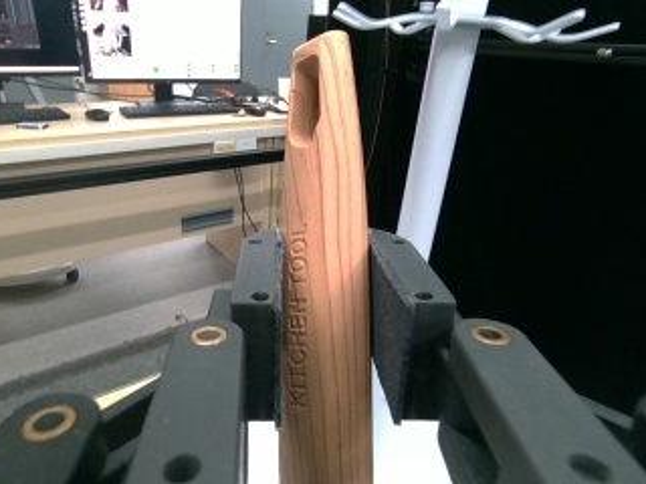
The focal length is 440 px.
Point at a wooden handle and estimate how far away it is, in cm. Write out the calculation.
Position in the image: (326, 430)
Edge pixels: (285, 258), (366, 258)
Apparent size = 366 - 285 = 81 px
Actual size: about 1.7 cm
Depth = focal length * actual size / apparent size = 440 * 1.7 / 81 = 9.2 cm
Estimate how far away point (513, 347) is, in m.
0.066
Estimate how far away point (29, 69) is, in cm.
151.6
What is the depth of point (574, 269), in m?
1.092
